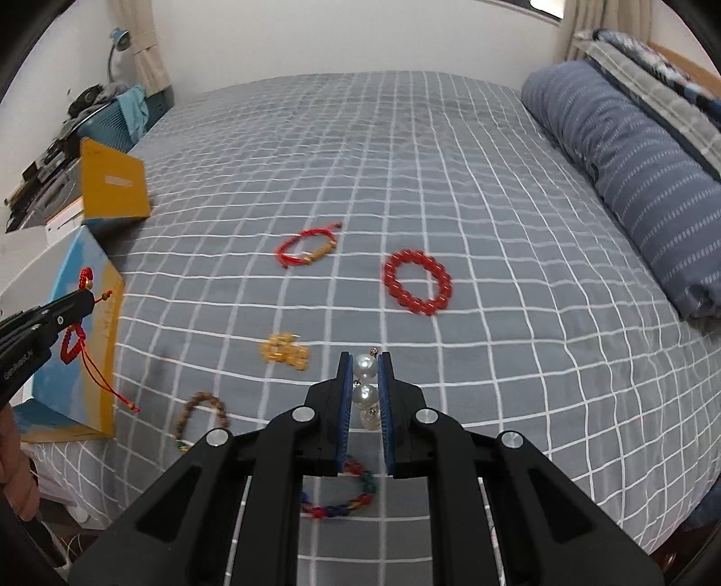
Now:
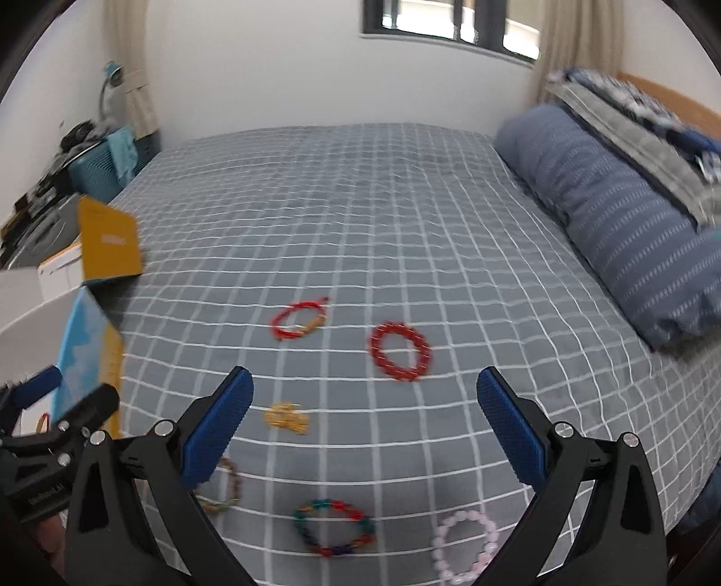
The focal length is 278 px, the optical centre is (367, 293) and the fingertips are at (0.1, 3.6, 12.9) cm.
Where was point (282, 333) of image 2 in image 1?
[288, 260]
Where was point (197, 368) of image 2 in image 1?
[194, 301]
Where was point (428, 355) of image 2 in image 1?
[449, 287]
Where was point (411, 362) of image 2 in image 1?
[429, 294]
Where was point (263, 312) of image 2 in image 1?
[269, 241]
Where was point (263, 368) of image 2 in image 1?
[264, 297]
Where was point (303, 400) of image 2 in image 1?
[304, 331]
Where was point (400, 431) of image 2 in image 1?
[414, 370]
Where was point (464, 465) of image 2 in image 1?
[486, 416]
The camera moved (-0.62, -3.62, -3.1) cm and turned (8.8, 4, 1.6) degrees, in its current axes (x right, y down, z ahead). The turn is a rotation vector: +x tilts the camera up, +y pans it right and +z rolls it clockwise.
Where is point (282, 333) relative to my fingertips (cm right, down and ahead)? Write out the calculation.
In image 1: (288, 260)
Lens distortion: too large to triangulate
Depth by eye ~ 32.1 cm
Right of the camera ~ -10.3 cm
Down from the camera ~ 4.9 cm
Offset = (right, down, depth) - fingertips = (-10.3, 4.9, 32.1) - (0.1, 3.6, 12.9) = (-10.4, 1.3, 19.2) cm
Between the fingers? no
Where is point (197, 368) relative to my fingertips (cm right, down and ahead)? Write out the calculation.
In image 1: (194, 301)
Lens distortion: too large to triangulate
Depth by eye ~ 28.0 cm
Right of the camera ~ -20.6 cm
Down from the camera ~ 9.1 cm
Offset = (right, down, depth) - fingertips = (-20.6, 9.1, 28.0) - (0.1, 3.6, 12.9) = (-20.7, 5.5, 15.1) cm
Between the fingers? no
